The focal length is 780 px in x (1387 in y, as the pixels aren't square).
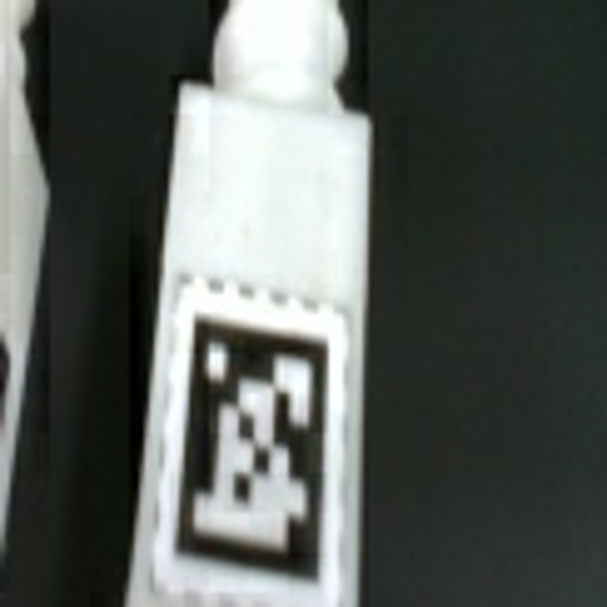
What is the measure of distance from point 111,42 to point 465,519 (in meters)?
0.087

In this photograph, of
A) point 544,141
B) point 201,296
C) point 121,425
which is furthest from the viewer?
point 544,141

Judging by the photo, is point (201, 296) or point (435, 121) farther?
point (435, 121)

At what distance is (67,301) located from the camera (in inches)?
5.72

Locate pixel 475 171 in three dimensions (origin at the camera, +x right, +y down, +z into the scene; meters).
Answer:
(0.034, -0.015, 0.159)

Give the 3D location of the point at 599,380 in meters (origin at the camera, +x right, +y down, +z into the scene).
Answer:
(0.055, 0.008, 0.151)

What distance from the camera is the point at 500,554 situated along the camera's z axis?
0.464 ft

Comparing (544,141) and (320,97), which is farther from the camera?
(544,141)

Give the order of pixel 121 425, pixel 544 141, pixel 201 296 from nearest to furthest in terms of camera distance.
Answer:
pixel 201 296, pixel 121 425, pixel 544 141

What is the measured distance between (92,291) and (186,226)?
37 mm

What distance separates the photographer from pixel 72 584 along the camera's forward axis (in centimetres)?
13.4

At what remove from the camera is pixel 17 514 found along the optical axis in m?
0.136

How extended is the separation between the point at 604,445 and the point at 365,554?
4.6 centimetres

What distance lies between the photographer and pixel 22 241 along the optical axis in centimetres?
13.5

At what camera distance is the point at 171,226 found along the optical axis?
0.117 meters

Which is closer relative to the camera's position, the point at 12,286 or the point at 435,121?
the point at 12,286

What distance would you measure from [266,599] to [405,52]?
0.273 feet

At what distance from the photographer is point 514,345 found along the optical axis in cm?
15.1

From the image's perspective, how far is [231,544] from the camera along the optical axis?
0.106m

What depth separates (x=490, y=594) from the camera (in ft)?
0.459

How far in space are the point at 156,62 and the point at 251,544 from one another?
74mm

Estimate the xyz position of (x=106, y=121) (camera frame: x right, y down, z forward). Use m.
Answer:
(-0.039, -0.020, 0.155)

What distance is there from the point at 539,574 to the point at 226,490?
0.063 meters
